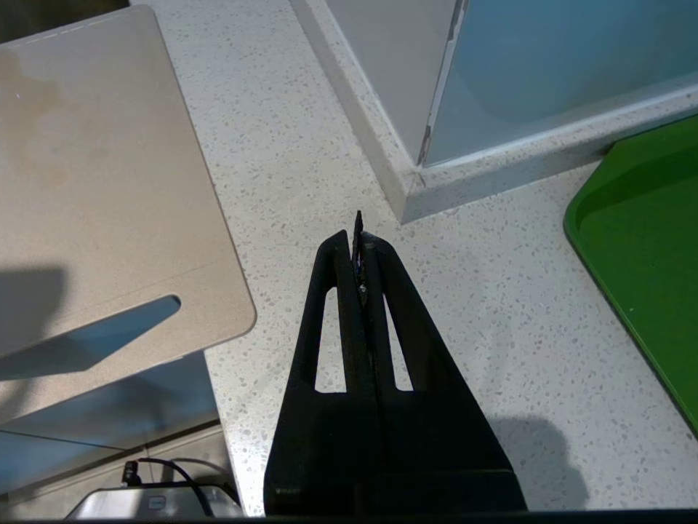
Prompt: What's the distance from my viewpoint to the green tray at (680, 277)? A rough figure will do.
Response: The depth of the green tray at (680, 277) is 36 cm.

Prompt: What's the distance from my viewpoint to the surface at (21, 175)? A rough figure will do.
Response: The depth of the surface at (21, 175) is 37 cm.

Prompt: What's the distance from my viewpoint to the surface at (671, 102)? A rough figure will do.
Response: The depth of the surface at (671, 102) is 40 cm.

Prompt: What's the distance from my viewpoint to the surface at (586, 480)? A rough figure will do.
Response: The depth of the surface at (586, 480) is 30 cm.

